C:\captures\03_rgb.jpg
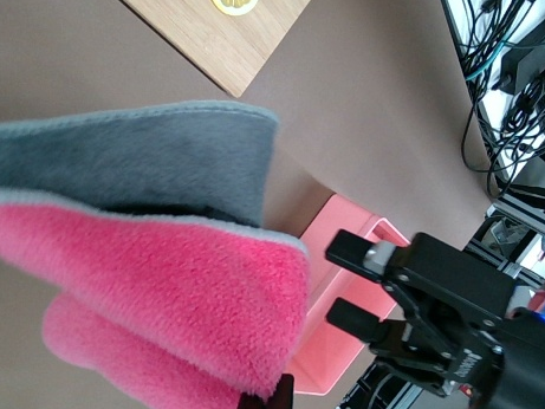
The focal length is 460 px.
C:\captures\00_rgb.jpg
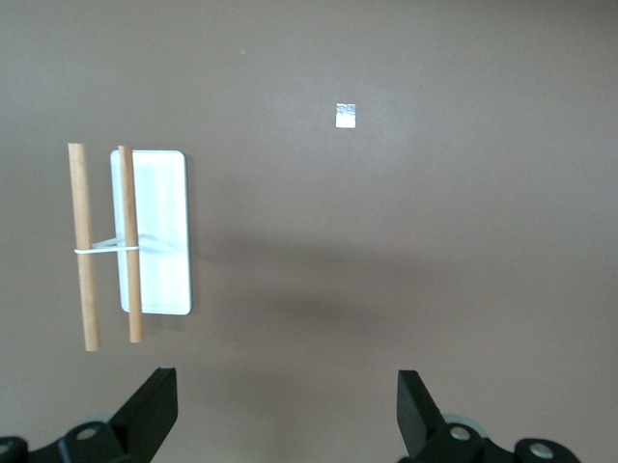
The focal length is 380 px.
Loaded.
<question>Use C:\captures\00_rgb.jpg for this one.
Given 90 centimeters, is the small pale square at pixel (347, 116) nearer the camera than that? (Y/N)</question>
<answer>Y</answer>
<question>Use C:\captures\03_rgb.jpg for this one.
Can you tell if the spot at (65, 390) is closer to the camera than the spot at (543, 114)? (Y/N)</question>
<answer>Y</answer>
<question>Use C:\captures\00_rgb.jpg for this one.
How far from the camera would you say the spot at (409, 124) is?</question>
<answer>The depth of the spot at (409, 124) is 49.3 centimeters.</answer>
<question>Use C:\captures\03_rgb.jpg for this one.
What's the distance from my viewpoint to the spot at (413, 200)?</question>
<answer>The spot at (413, 200) has a depth from the camera of 89.1 centimeters.</answer>
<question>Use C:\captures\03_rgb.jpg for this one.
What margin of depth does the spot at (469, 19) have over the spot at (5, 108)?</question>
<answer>Taking the spot at (5, 108) as the reference, the spot at (469, 19) is farther away by 32.6 centimeters.</answer>
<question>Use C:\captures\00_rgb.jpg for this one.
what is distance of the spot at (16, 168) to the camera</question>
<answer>The distance between the lens and the spot at (16, 168) is 54.5 centimeters.</answer>
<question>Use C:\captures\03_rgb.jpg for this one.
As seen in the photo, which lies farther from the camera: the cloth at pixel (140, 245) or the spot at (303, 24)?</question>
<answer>For the cloth at pixel (140, 245) versus the spot at (303, 24), the deeper object is the spot at (303, 24).</answer>
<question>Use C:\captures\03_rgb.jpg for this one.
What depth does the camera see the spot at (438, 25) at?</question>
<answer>The picture puts the spot at (438, 25) at a depth of 68.1 centimeters.</answer>
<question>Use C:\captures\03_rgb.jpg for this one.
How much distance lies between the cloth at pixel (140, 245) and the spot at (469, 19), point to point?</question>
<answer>As the crow flies, the cloth at pixel (140, 245) to the spot at (469, 19) is 74.3 centimeters.</answer>
